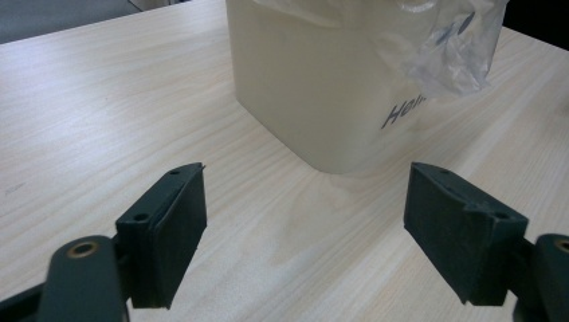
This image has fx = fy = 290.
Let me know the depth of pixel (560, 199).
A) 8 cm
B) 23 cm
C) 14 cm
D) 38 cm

B) 23 cm

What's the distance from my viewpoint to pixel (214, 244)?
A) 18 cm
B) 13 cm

A) 18 cm

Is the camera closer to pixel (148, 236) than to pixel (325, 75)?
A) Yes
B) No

A) Yes

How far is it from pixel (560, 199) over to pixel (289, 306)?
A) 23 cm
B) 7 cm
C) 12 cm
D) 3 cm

A) 23 cm

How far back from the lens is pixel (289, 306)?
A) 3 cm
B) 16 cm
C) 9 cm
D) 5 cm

B) 16 cm

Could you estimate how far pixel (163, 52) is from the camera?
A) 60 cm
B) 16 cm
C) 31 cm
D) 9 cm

C) 31 cm

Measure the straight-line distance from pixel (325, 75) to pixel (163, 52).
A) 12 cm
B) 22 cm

B) 22 cm

